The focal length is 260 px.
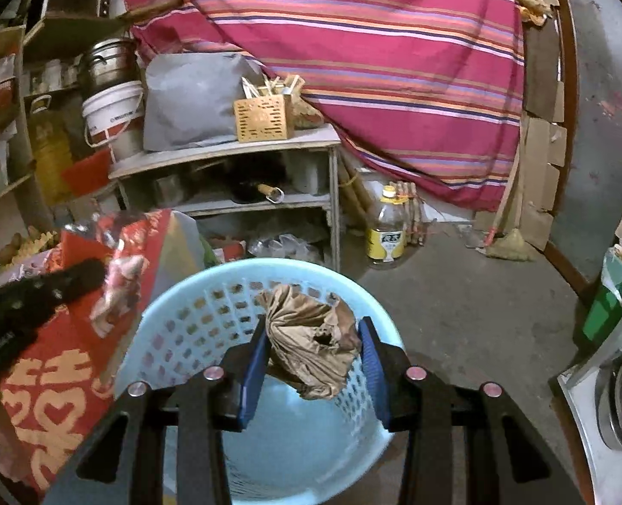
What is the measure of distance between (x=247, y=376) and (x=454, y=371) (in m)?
0.796

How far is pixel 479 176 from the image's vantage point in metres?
1.062

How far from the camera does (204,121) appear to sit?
0.699m

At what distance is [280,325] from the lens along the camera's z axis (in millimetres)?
112

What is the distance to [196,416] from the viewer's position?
5.6 cm

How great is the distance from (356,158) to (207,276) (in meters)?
0.965

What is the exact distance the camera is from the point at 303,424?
0.302 m

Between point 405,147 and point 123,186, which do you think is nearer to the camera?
point 123,186

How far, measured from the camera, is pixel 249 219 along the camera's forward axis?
1.039 meters

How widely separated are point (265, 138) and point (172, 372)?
630mm

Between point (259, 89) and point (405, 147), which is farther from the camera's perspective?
point (405, 147)

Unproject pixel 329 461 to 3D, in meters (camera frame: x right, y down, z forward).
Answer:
(0.022, 0.262, 0.253)

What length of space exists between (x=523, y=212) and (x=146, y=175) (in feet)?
5.772

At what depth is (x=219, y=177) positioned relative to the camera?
39.65 inches

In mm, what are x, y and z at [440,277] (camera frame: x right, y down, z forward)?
(531, 103, 992)

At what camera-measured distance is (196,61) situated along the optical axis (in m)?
0.602

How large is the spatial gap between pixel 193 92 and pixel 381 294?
37.23 inches

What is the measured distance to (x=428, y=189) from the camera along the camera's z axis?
112.4 cm

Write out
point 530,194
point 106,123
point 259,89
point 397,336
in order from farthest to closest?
point 530,194, point 106,123, point 259,89, point 397,336

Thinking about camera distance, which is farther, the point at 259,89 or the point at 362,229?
the point at 362,229

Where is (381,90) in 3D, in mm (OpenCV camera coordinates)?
(271, -629, 855)

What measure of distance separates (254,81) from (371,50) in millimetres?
468

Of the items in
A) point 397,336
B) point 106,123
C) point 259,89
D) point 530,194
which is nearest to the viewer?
point 397,336
